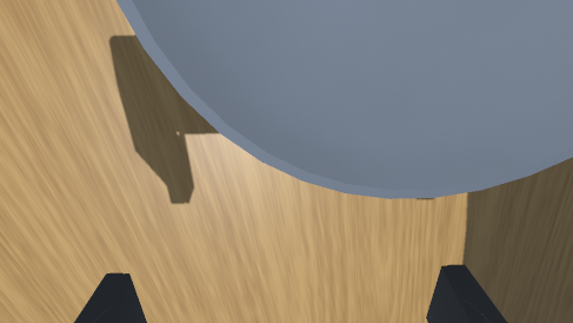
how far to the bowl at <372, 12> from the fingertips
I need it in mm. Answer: I'd put it at 87 mm.
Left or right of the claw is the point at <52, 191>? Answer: Left, I think.
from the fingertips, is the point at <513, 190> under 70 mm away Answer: no
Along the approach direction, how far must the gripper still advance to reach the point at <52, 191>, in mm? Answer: I'd say 46 mm.
